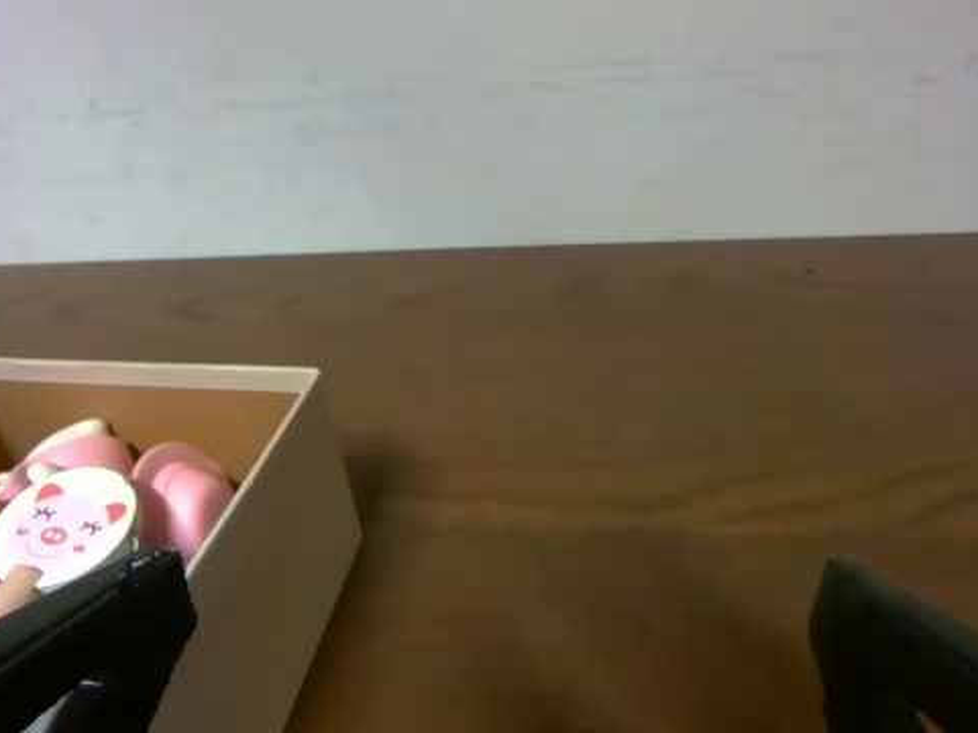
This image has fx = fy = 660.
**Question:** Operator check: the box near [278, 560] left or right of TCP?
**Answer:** Pretty sure it's left.

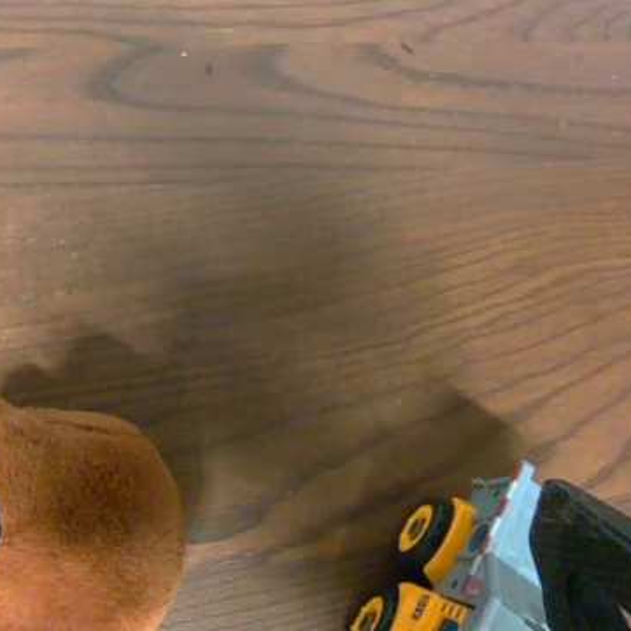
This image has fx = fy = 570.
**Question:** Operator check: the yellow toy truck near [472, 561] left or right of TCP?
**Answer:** Pretty sure it's right.

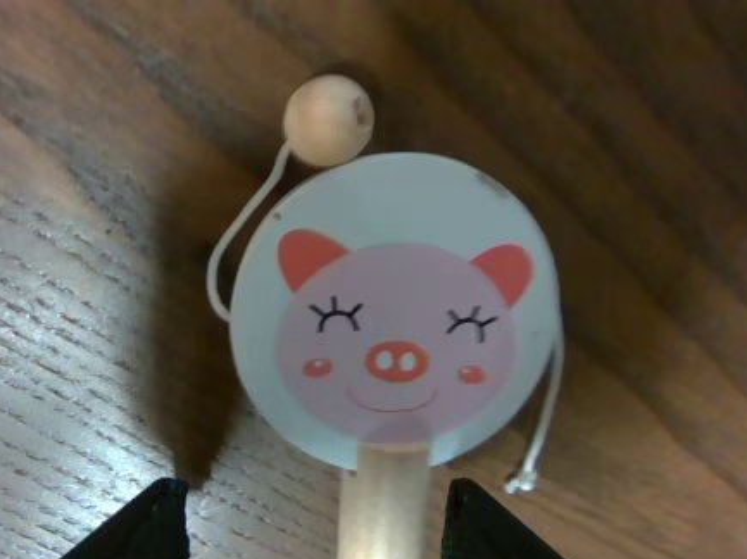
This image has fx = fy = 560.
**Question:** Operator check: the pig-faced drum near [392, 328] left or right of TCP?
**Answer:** Pretty sure it's right.

